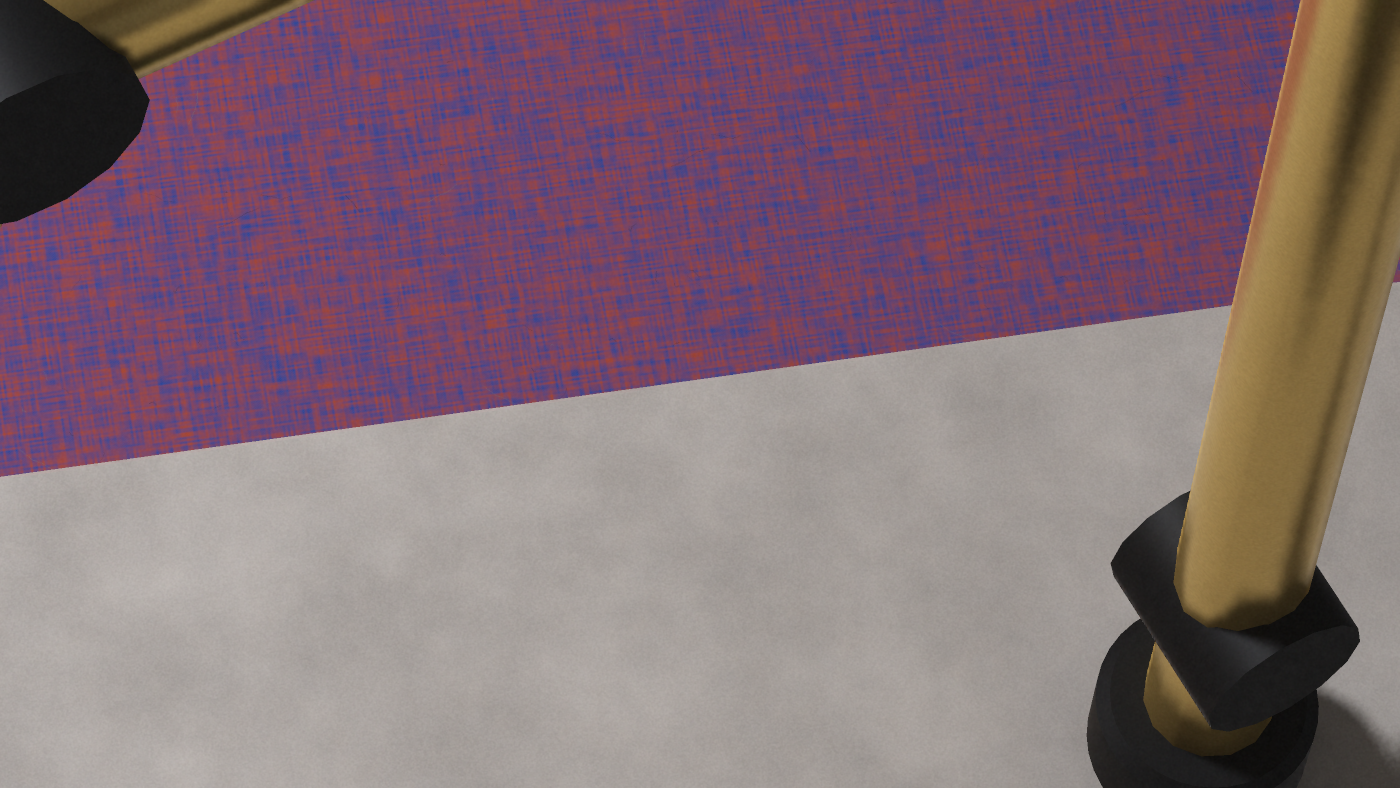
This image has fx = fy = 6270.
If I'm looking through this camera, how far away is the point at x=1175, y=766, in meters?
The range from the camera to the point at x=1175, y=766 is 1.9 m.
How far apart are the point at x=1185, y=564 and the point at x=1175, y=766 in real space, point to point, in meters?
The Euclidean distance from the point at x=1185, y=564 to the point at x=1175, y=766 measures 0.1 m.
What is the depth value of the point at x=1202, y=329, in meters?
The camera depth at the point at x=1202, y=329 is 2.0 m.
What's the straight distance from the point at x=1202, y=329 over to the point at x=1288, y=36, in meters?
distance from the point at x=1202, y=329 to the point at x=1288, y=36 is roughly 0.8 m
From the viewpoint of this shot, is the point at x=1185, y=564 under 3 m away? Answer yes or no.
yes
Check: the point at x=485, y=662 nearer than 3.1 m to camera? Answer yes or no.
yes
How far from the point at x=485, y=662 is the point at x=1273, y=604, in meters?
The straight-line distance between the point at x=1273, y=604 and the point at x=485, y=662 is 0.3 m.
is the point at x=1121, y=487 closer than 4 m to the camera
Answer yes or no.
yes
